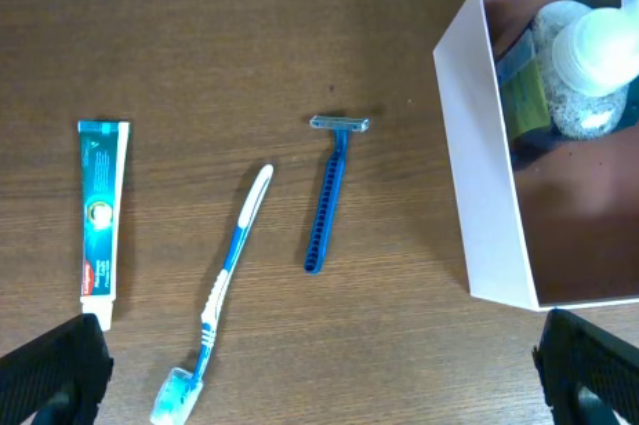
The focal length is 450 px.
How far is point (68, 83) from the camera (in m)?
0.334
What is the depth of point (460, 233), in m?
0.329
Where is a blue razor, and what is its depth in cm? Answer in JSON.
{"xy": [342, 126], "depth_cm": 32.9}
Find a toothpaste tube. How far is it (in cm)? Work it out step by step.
Position in the image: (102, 134)
Endpoints: (103, 122), (103, 330)
Span in the image = 330 - 122 = 208 px
Real span ≈ 14.4 cm
Depth = focal length × real span / span in the image = 450 × 14.4 / 208 = 31.2 cm
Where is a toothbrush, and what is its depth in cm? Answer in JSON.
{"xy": [182, 385], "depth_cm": 29.0}
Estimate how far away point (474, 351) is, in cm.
31.5
